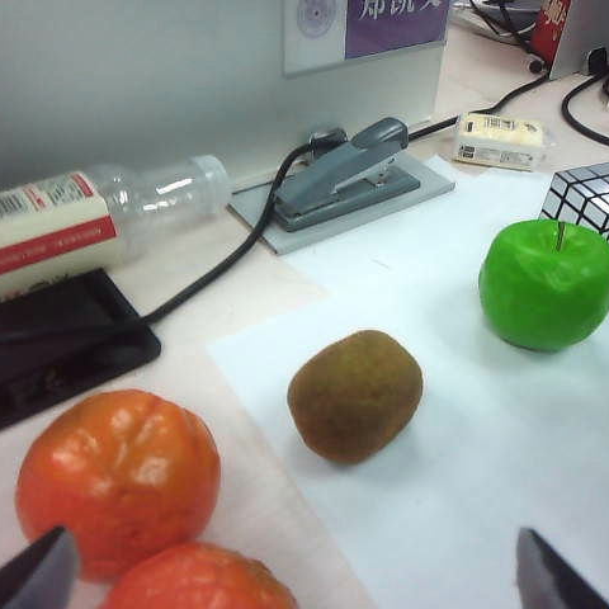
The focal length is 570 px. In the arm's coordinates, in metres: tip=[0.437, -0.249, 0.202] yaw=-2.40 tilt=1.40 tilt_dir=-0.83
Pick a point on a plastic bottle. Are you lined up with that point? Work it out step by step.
Plastic bottle: at (72, 227)
Going straight down, the gripper lands: below the picture
Gap right in the picture: about -0.161 m
Gap up in the picture: about 0.251 m
Picture right, in the arm's axes = (cos(yaw), sin(yaw)) = (cos(-2.40), sin(-2.40)) = (-0.737, -0.675)
Picture up, in the arm's axes = (-sin(yaw), cos(yaw)) = (0.675, -0.737)
Move = gap right * picture right + gap up * picture up = -0.161 * (-0.737, -0.675) + 0.251 * (0.675, -0.737) = (0.288, -0.076) m
Goal = tip + move = (0.437, -0.249) + (0.288, -0.076) = (0.725, -0.325) m
Distance to move = sqrt(0.288^2 + (-0.076)^2) = 0.298 m
Lined up (within 0.02 m)? 0.298 >= 0.02, so no
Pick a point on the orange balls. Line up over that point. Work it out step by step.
Orange balls: at (118, 477)
Going straight down, the gripper lands: below the picture
Gap right in the picture: about -0.075 m
Gap up in the picture: about 0.073 m
Picture right, in the arm's axes = (cos(yaw), sin(yaw)) = (cos(-2.40), sin(-2.40)) = (-0.737, -0.675)
Picture up, in the arm's axes = (-sin(yaw), cos(yaw)) = (0.675, -0.737)
Move = gap right * picture right + gap up * picture up = -0.075 * (-0.737, -0.675) + 0.073 * (0.675, -0.737) = (0.105, -0.003) m
Goal = tip + move = (0.437, -0.249) + (0.105, -0.003) = (0.542, -0.252) m
Distance to move = sqrt(0.105^2 + (-0.003)^2) = 0.105 m
Lined up already (within 0.02 m)? 0.105 >= 0.02, so no
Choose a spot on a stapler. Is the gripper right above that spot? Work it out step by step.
Stapler: at (343, 176)
Going straight down, the gripper lands: below the picture
Gap right in the picture: about 0.001 m
Gap up in the picture: about 0.357 m
Picture right, in the arm's axes = (cos(yaw), sin(yaw)) = (cos(-2.40), sin(-2.40)) = (-0.737, -0.675)
Picture up, in the arm's axes = (-sin(yaw), cos(yaw)) = (0.675, -0.737)
Move = gap right * picture right + gap up * picture up = 0.001 * (-0.737, -0.675) + 0.357 * (0.675, -0.737) = (0.240, -0.264) m
Goal = tip + move = (0.437, -0.249) + (0.240, -0.264) = (0.677, -0.513) m
Distance to move = sqrt(0.240^2 + (-0.264)^2) = 0.357 m
Lined up (within 0.02 m)? 0.357 >= 0.02, so no
